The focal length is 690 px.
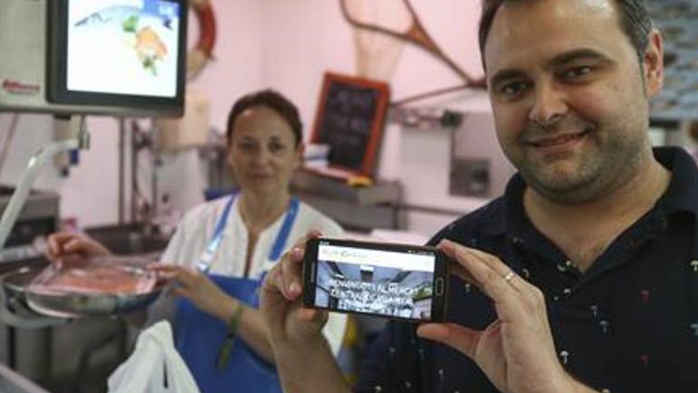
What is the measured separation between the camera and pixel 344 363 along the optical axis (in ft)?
9.43

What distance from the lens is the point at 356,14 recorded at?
143 inches

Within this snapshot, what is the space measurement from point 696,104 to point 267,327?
211cm

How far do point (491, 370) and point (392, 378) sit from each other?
323mm

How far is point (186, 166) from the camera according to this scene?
3829 mm

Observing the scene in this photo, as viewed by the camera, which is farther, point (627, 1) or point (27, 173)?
point (27, 173)

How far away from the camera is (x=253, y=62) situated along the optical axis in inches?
164

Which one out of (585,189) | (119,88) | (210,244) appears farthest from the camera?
(210,244)

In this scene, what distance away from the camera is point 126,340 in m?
3.31

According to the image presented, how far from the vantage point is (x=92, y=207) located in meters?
3.49

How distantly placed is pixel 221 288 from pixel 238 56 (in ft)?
8.42

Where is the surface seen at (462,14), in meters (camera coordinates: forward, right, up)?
(3.23, 0.53, 0.85)

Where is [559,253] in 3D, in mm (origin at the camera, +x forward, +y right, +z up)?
(1026, 313, -84)

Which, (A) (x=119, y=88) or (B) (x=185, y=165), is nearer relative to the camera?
(A) (x=119, y=88)

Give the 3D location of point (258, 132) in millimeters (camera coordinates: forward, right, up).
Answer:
(1815, -240, 169)

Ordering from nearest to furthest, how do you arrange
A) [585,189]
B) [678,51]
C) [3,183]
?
[585,189], [678,51], [3,183]

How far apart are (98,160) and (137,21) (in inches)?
94.6

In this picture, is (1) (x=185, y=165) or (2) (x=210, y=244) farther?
(1) (x=185, y=165)

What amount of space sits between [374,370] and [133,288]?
0.62 meters

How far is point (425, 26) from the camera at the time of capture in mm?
3377

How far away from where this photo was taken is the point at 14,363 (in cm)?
292

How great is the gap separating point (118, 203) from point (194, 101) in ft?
2.22

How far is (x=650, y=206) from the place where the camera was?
3.32 ft
